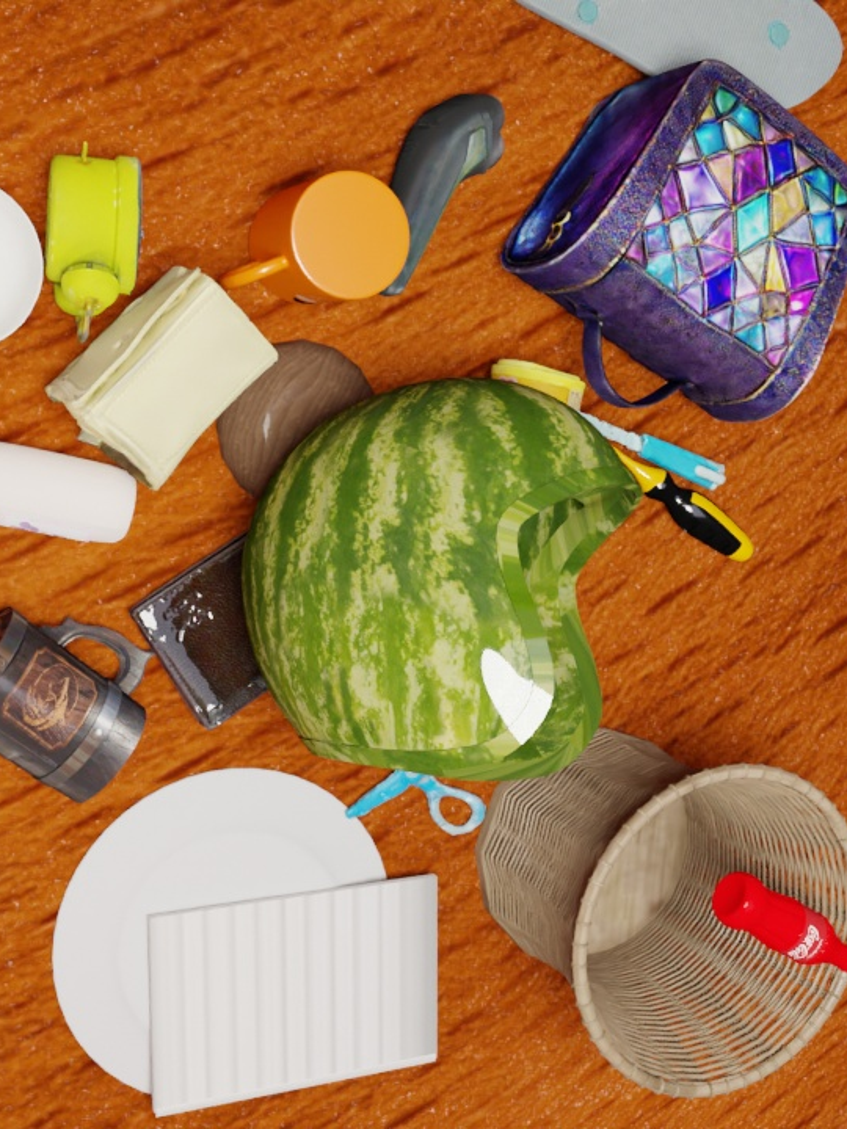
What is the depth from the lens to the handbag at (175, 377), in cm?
88.5
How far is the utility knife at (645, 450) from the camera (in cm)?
105.3
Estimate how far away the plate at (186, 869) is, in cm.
100.6
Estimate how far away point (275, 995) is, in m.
1.01
